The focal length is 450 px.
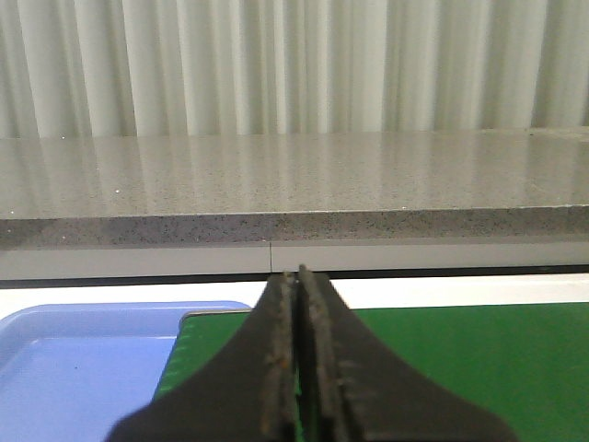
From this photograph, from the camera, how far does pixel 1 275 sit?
591mm

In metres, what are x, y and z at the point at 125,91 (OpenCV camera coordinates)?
(-0.397, -0.255, 1.063)

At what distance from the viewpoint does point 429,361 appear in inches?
12.96

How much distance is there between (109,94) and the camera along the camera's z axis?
3.477 ft

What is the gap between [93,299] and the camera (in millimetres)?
557

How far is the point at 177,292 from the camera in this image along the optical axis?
0.57 m

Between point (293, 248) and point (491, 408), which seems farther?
point (293, 248)

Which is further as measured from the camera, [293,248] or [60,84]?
[60,84]

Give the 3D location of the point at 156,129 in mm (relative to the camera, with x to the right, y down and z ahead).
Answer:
(-332, -171, 1086)

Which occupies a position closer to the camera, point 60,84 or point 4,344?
point 4,344

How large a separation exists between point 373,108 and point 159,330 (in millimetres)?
746

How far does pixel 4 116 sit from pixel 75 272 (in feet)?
2.25

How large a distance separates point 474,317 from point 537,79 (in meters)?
0.83

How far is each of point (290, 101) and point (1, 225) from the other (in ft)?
2.15

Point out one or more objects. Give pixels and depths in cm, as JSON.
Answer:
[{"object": "light blue plastic tray", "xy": [83, 360], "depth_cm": 44.0}]

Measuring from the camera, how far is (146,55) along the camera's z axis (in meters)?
1.03

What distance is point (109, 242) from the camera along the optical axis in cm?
57.7

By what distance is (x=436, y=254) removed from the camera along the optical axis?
592mm
